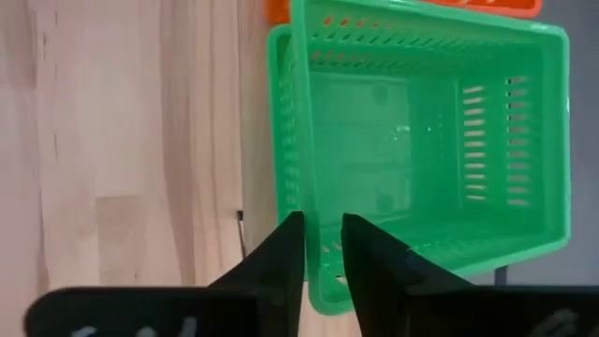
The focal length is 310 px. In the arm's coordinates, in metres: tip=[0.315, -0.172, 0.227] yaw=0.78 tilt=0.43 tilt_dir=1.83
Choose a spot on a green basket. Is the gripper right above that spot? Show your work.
Green basket: pixel (418, 85)
Where the gripper would land: (260, 188)
Offset right in the image ≈ 0.093 m
Offset up in the image ≈ 0.078 m
Image right, in the arm's axes = (cos(yaw), sin(yaw)) = (cos(0.78), sin(0.78)) = (0.711, 0.703)
Image up, in the arm's axes = (-sin(yaw), cos(yaw)) = (-0.703, 0.711)
Move = offset right * image right + offset up * image up = 0.093 * (0.711, 0.703) + 0.078 * (-0.703, 0.711) = (0.011, 0.121) m
Target = tip + move = (0.315, -0.172) + (0.011, 0.121) = (0.326, -0.051) m
Distance to move = sqrt(0.011^2 + 0.121^2) = 0.121 m
Lined up (within 0.02 m)? 0.121 >= 0.02, so no
